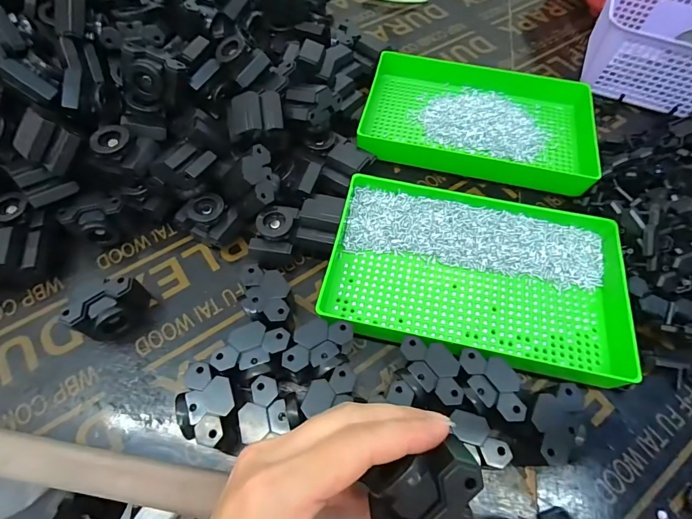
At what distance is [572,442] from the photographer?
260 mm

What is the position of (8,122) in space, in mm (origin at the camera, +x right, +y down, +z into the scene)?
(-284, -115, 326)

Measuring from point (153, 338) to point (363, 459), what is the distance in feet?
0.789

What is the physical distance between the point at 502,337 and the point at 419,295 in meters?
0.076

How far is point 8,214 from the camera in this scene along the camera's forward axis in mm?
341

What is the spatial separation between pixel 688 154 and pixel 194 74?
50.0 centimetres

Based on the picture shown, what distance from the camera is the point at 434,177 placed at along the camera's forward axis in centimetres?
42.2

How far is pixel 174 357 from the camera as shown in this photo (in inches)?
12.74

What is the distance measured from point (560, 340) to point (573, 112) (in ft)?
0.957

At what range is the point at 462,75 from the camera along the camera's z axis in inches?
19.06

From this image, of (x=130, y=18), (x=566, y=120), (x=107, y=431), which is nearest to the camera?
(x=107, y=431)

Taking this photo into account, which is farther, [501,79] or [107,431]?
[501,79]

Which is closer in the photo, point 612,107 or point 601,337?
point 601,337

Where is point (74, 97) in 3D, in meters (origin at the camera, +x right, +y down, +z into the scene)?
(-0.229, -0.137, 0.328)

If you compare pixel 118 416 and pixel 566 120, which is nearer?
pixel 118 416

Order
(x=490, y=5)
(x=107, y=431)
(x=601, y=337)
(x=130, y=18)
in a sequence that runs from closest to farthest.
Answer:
(x=107, y=431)
(x=601, y=337)
(x=130, y=18)
(x=490, y=5)

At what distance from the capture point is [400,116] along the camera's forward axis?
1.477 feet

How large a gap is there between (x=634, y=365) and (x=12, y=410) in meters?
0.470

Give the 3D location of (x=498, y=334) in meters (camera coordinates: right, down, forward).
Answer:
(0.127, 0.063, 0.323)

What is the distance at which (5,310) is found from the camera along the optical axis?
0.335 metres

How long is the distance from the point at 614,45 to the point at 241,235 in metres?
0.467

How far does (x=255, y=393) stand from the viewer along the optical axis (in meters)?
0.267

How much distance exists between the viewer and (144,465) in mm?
285
